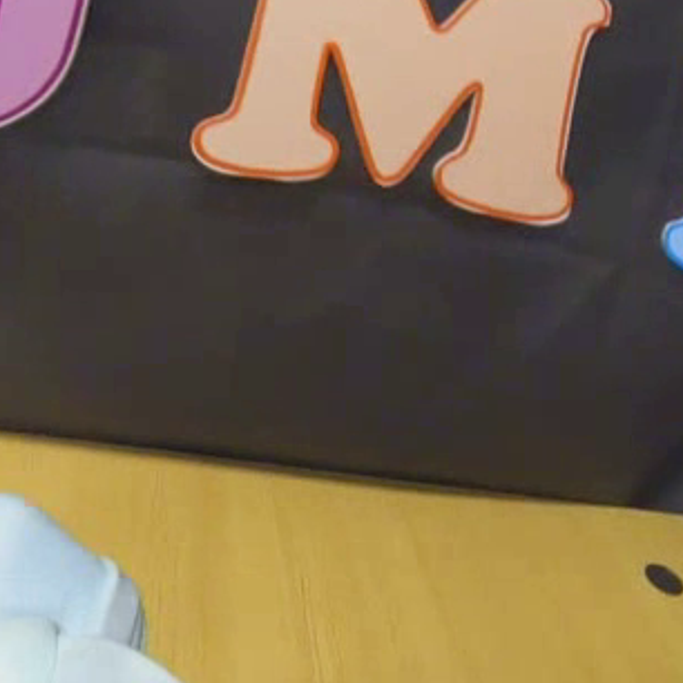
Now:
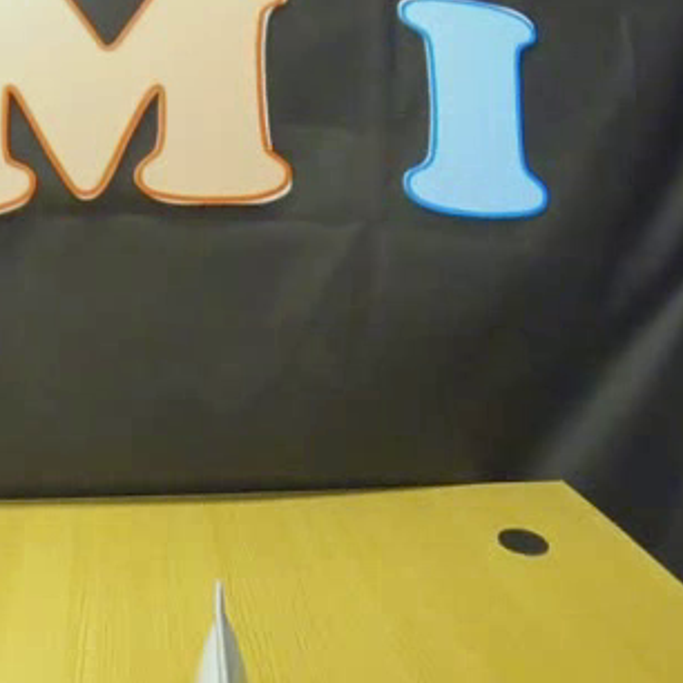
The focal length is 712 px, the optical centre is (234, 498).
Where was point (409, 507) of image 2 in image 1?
[552, 520]
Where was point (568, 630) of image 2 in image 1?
out of view
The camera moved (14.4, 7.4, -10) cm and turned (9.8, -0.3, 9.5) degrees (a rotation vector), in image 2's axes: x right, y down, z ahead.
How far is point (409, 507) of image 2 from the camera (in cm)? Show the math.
Same point in image 1: (552, 520)
Lens distortion: too large to triangulate
Depth: about 76.3 cm
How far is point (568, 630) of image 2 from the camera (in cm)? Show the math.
Same point in image 1: out of view, so can't triangulate
Depth: about 55.5 cm
